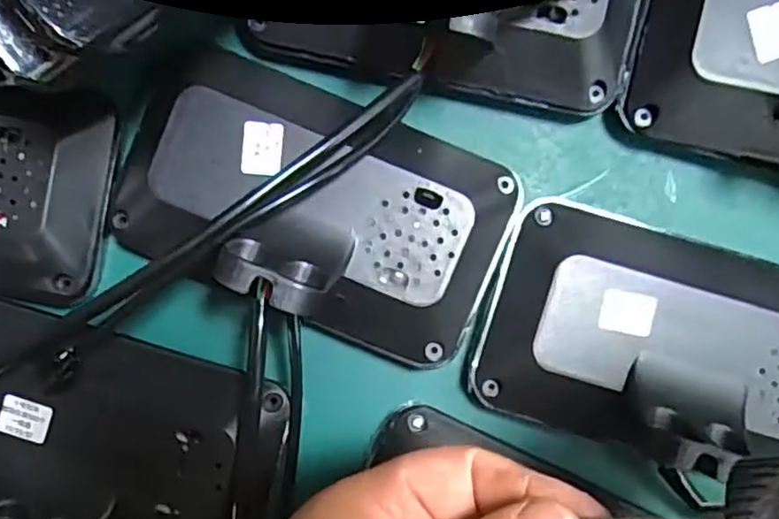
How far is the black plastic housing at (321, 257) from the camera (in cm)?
25.6
